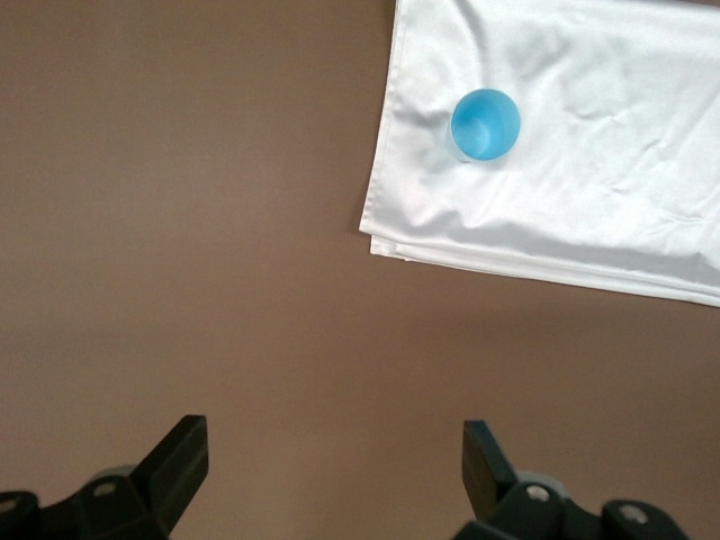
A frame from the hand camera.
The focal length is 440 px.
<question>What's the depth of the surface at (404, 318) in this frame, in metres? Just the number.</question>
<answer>0.575</answer>
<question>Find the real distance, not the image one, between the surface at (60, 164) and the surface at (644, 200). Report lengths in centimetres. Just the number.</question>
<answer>74.8</answer>
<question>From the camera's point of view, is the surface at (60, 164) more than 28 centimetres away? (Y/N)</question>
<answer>Y</answer>
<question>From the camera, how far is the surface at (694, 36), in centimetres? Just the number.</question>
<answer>52.4</answer>
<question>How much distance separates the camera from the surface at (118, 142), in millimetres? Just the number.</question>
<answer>550</answer>
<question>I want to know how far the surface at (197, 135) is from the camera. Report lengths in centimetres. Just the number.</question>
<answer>54.9</answer>
